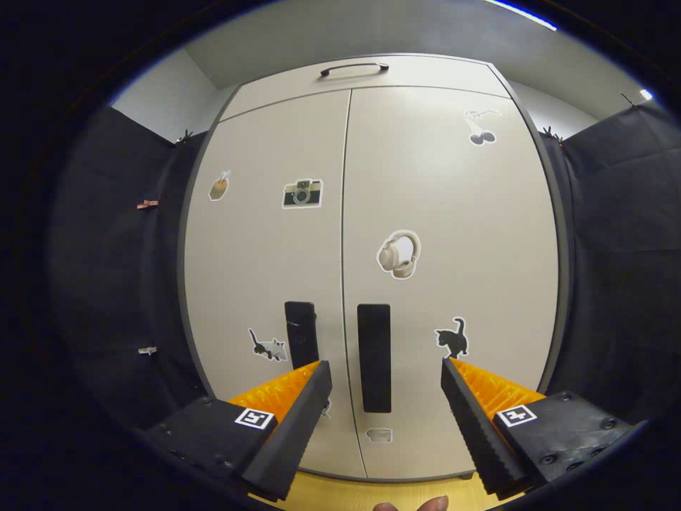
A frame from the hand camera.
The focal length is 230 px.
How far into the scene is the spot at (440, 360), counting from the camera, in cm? around 21.2 cm
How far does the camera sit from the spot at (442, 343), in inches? around 8.4 in
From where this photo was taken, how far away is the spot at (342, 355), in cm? around 23.7 cm
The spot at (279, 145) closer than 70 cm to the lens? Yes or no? yes
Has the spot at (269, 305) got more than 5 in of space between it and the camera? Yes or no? yes
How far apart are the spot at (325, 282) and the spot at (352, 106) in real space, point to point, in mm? around 270 mm
